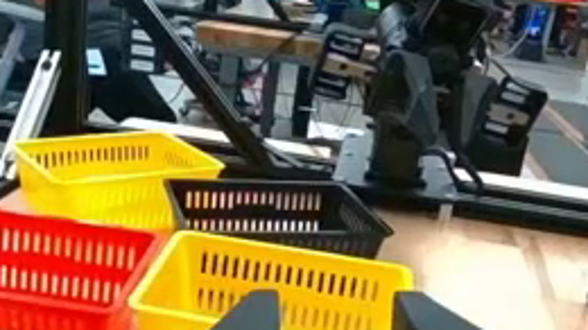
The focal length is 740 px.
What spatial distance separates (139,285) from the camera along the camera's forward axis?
38.6 centimetres

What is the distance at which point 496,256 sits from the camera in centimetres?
66.6

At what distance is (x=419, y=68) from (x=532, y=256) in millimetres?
217

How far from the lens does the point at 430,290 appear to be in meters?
0.583

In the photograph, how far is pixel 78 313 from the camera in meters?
0.374

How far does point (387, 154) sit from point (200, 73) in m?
0.211

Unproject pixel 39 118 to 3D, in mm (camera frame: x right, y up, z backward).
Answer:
(-254, 46, -731)

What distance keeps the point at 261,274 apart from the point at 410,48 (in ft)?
0.781

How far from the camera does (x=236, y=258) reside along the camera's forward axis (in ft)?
1.555

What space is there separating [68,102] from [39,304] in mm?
447

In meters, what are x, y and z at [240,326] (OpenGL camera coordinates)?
(-0.007, -0.020, -0.090)

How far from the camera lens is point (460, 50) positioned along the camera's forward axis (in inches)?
23.89

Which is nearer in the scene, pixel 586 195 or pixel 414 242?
pixel 414 242

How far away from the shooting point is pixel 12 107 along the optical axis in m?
0.875

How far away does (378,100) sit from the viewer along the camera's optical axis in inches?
24.71

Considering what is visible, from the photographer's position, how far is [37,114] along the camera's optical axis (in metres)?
0.729

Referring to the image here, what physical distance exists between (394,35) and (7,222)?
333 mm

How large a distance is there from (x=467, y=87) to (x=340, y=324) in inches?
9.61

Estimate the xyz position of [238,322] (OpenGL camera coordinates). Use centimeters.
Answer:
(-0.7, -2.0, -9.2)

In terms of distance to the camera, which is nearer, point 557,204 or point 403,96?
point 403,96
